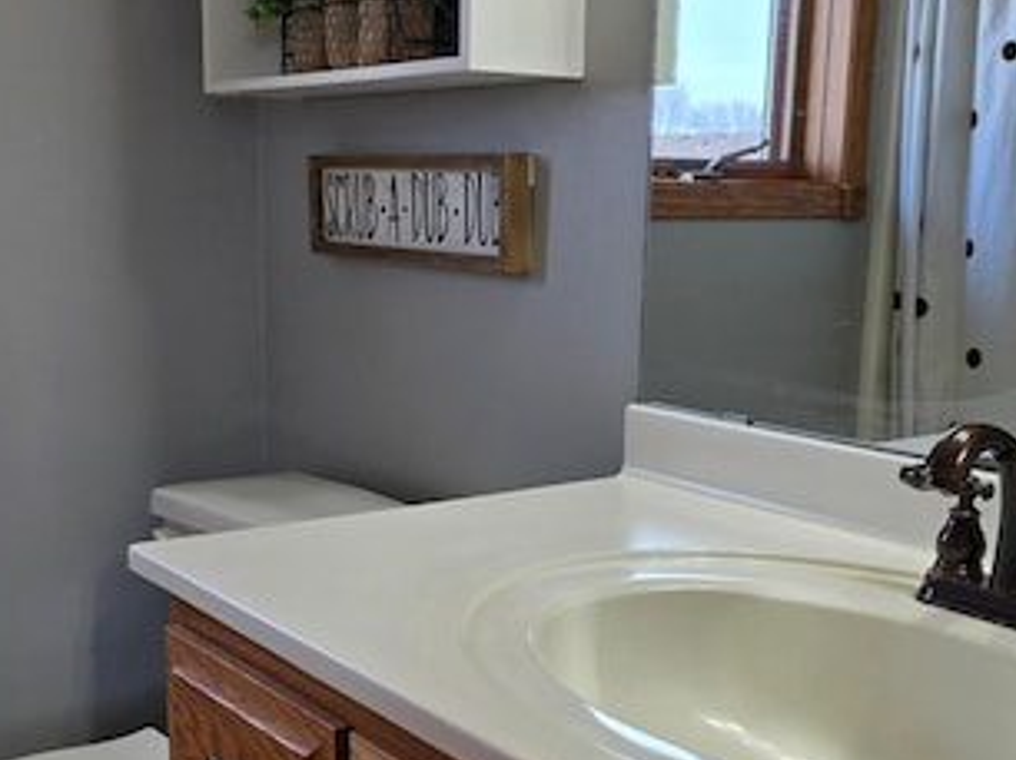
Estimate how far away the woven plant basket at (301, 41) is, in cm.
178.5
